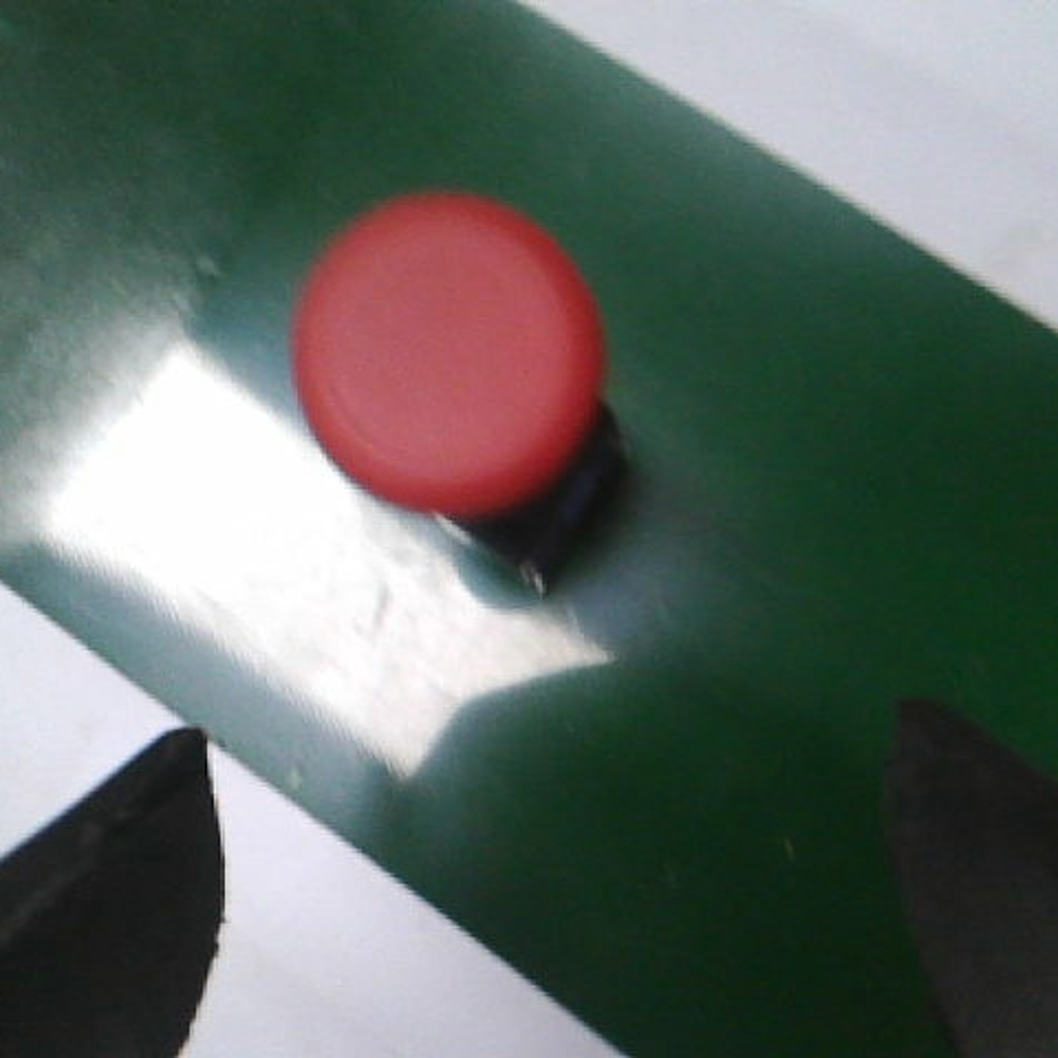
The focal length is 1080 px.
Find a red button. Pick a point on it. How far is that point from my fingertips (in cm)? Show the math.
Where the fingertips would meet: pixel (569, 801), depth ≈ 11.7 cm
Red button: pixel (448, 331), depth ≈ 11.0 cm
Forward = object depth − fingertip depth = 11.0 − 11.7 = -0.7 cm
Right of the fingertips ≈ -1.2 cm
Down from the fingertips ≈ -4.9 cm
Straight-line distance = √(forward² + right² + down²) = √((-0.7)² + (-1.2)² + (-4.9)²) = 5.1 cm
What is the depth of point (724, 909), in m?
0.188
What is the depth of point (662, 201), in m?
0.207
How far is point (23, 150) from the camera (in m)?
0.216
